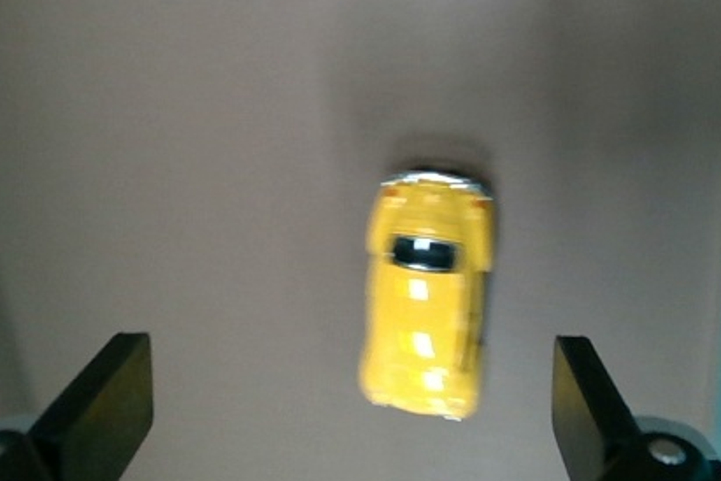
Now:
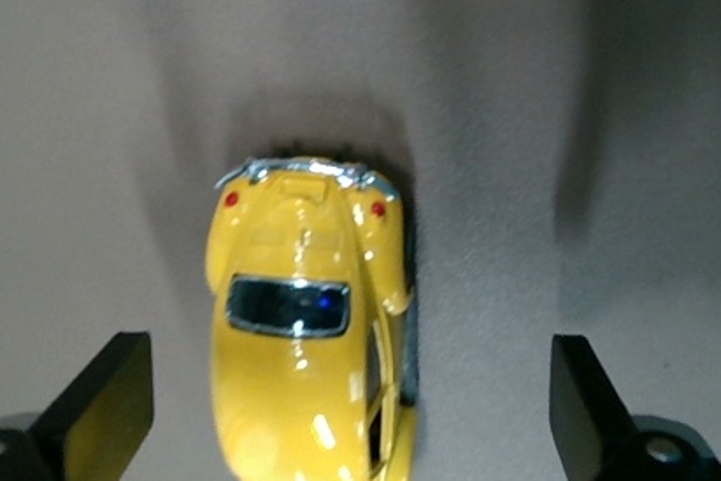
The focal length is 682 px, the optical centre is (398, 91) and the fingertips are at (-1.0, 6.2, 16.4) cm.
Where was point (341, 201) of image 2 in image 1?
[459, 197]
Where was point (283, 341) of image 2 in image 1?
[420, 273]
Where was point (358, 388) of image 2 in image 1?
[462, 308]
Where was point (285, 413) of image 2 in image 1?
[418, 317]
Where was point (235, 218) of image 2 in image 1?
[396, 203]
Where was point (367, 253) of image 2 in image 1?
[472, 228]
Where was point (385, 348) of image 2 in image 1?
[476, 290]
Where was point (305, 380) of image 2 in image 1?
[431, 297]
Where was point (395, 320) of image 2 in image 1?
[483, 275]
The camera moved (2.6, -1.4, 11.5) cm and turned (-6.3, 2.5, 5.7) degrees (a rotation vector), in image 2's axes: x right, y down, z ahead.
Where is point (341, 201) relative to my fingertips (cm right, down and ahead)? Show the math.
Match in image 1: (459, 197)
Lens distortion: small
Corrected for the turn = (459, 197) rotated by (6.3, -2.5, -5.7) degrees = (435, 116)
Parallax in x = 435 − 341 = 94 px
Pixels from centre = 435 − 398 = 37 px
Depth = (focal length × move right − pixels from centre × move ahead) / parallax = (682 × 2.6 − 37 × 11.5) / 94 = (1773.2 − 425.5) / 94 = 1347.7 / 94 = 14.3 cm
Right of the camera = (x − centre x) × depth / focal length = (341 − 398) × 14.3 / 682 = -1.2 cm
Down from the camera = (y − centre y) × depth / focal length = (201 − 91) × 14.3 / 682 = 2.3 cm
From the fingertips = (right, down, depth) − fingertips = (-1.2, 2.3, 14.3) − (-1.0, 6.2, 16.4) = (-0.2, -3.9, -2.1) cm
Would the fingertips close on that exact spot? no
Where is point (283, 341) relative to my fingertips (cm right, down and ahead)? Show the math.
Match in image 1: (420, 273)
Lens distortion: small
Corrected for the turn = (420, 273) rotated by (6.3, -2.5, -5.7) degrees = (404, 193)
Parallax in y = 193 − 341 = -148 px
Pixels from centre = 193 − 91 = 102 px
Depth = (focal length × move down − pixels from centre × move ahead) / parallax = (682 × (-1.4) − 102 × 11.5) / (-148) = (-954.8 − 1173) / (-148) = -2127.8 / (-148) = 14.4 cm
Right of the camera = (x − centre x) × depth / focal length = (283 − 398) × 14.4 / 682 = -2.4 cm
Down from the camera = (y − centre y) × depth / focal length = (341 − 91) × 14.4 / 682 = 5.3 cm
From the fingertips = (right, down, depth) − fingertips = (-2.4, 5.3, 14.4) − (-1.0, 6.2, 16.4) = (-1.4, -0.9, -2.0) cm
Would the fingertips close on that exact spot? maybe
